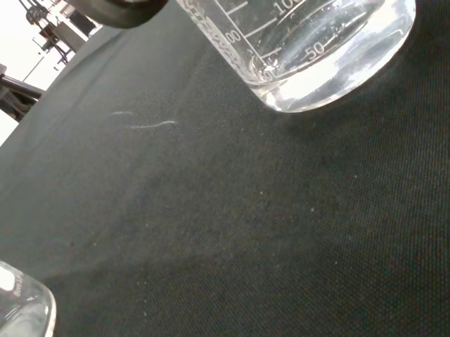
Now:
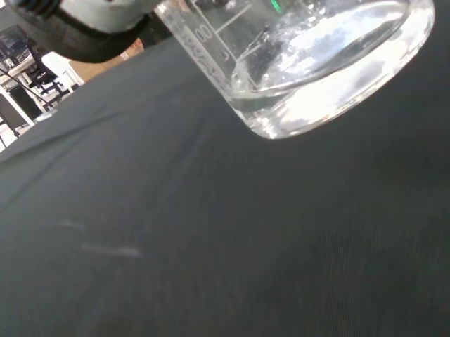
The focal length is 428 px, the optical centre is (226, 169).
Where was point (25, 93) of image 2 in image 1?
[83, 16]
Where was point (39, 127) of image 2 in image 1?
[91, 38]
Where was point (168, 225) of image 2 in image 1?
[201, 93]
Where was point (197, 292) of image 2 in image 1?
[225, 141]
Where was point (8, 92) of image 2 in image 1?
[67, 18]
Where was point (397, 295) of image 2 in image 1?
[408, 101]
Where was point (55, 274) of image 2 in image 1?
[111, 153]
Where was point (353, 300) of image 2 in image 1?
[364, 116]
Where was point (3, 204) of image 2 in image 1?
[68, 109]
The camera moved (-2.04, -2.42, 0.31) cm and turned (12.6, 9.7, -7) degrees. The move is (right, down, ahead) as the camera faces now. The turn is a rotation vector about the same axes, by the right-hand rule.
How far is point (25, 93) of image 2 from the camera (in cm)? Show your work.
Match in image 1: (83, 16)
Lens distortion: small
With the camera's turn undone = (83, 16) rotated by (-12.6, -9.7, 7) degrees = (23, 89)
Parallax in y = 89 − 93 = -4 px, too small to triangulate
Depth ≈ 352.2 cm
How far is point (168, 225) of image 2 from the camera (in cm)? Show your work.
Match in image 1: (201, 93)
Lens distortion: small
With the camera's turn undone = (201, 93) rotated by (-12.6, -9.7, 7) degrees = (132, 180)
Parallax in y = 180 − 225 = -45 px
Pixels from centre = 180 − 169 = 11 px
Depth = (focal length × move down − pixels from centre × move ahead) ÷ parallax = (428 × (-2.42) − 11 × 0.31) ÷ (-45) = (-1035.76 − 3.41) ÷ (-45) = -1039.17 ÷ (-45) = 23.1 cm
